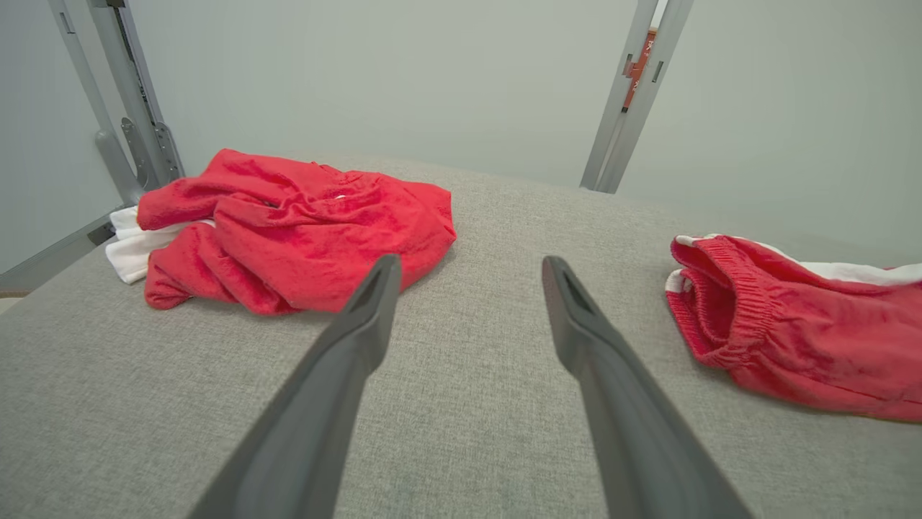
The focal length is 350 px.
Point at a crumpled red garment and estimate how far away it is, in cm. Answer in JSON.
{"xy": [302, 231], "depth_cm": 22.1}
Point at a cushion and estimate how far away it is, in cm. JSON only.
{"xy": [462, 404], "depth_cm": 19.1}
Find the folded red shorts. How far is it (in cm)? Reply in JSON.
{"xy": [779, 345], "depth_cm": 19.4}
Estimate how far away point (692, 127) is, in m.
0.648
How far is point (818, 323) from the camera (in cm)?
19.0
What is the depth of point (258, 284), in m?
0.213
